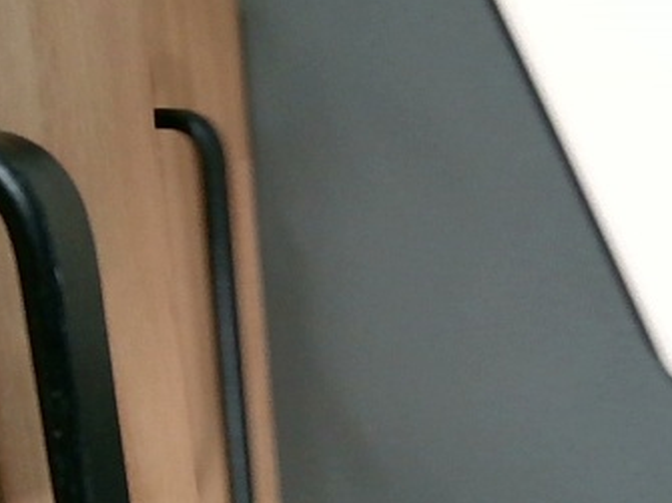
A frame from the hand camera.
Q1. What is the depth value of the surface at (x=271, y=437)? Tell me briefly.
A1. The surface at (x=271, y=437) has a depth from the camera of 17.1 in.

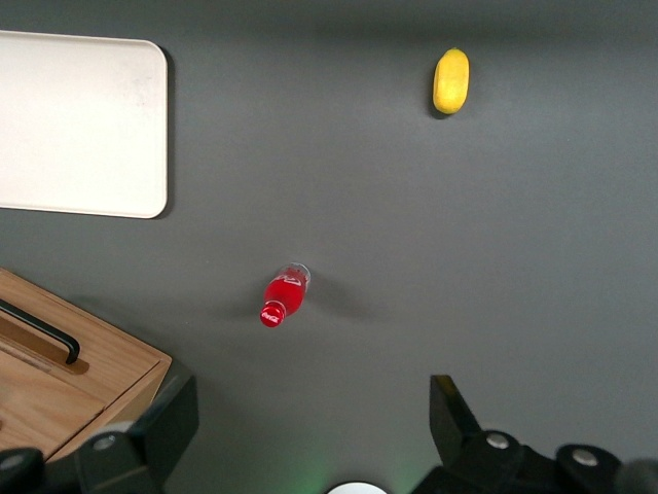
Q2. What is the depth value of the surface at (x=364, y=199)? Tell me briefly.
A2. The surface at (x=364, y=199) has a depth from the camera of 25.0 in.

